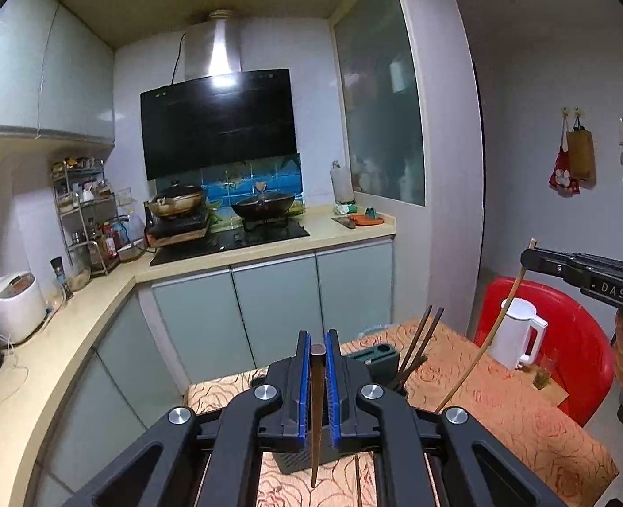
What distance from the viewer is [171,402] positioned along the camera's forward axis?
103.2 centimetres

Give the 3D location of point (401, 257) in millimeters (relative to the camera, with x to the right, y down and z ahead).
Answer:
(414, 16, 1204)

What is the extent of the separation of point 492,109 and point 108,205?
9.235 ft

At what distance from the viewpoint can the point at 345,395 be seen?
76mm

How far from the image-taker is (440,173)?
903 millimetres

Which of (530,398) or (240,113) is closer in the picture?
(530,398)

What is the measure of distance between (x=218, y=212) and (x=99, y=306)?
3.083ft

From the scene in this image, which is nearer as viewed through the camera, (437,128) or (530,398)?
(530,398)

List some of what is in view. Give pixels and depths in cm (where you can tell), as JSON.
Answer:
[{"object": "white kettle", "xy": [517, 333], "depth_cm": 65.4}, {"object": "dark green utensil holder", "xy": [382, 356], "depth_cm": 35.5}, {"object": "dark brown chopstick", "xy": [316, 422]}, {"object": "red chair", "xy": [580, 328]}, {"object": "kitchen counter", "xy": [71, 320]}, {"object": "rice cooker", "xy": [13, 304]}]

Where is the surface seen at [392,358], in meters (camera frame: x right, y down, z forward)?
(0.113, 0.145, 0.350)

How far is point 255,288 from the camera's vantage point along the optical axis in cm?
114.0

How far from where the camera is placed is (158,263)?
3.532 ft

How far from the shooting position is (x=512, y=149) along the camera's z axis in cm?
159.3

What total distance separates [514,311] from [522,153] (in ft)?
5.214

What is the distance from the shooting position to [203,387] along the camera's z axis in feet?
1.703

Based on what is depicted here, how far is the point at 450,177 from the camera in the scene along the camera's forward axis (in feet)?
3.016

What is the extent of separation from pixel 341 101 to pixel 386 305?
49.03 inches

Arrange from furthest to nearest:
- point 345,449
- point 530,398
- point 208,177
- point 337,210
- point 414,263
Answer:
point 337,210
point 208,177
point 414,263
point 530,398
point 345,449
